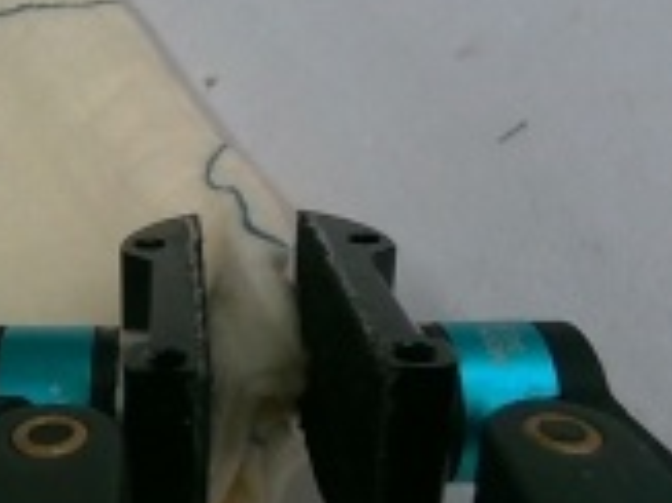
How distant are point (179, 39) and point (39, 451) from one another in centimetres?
9.1

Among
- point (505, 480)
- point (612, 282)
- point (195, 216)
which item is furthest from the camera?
point (612, 282)

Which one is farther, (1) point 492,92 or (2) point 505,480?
(1) point 492,92

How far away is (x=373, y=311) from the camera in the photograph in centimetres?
8.1

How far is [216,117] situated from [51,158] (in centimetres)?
2.7

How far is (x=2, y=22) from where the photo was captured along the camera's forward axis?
12.5 cm

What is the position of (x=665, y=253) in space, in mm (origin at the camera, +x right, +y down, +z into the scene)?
(40, 0, 121)

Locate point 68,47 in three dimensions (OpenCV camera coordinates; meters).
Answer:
(-0.038, -0.029, 0.122)

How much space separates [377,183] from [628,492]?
0.068 m

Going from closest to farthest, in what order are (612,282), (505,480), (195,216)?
(505,480), (195,216), (612,282)

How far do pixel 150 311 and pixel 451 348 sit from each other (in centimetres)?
2.6

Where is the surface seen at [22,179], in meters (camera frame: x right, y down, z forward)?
(-0.040, -0.009, 0.110)

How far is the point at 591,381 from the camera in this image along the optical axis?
0.268 ft

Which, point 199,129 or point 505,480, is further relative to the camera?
point 199,129

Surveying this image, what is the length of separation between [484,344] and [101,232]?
48mm

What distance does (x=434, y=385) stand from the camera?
0.075 m

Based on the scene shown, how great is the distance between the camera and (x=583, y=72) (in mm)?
133

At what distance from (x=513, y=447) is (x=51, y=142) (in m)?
0.072

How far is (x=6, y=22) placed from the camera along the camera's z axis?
0.409 feet

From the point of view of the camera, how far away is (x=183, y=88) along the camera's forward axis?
0.127m

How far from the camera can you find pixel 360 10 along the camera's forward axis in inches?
5.51

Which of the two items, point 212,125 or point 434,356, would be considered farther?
point 212,125

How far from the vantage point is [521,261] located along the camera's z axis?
12.1 centimetres
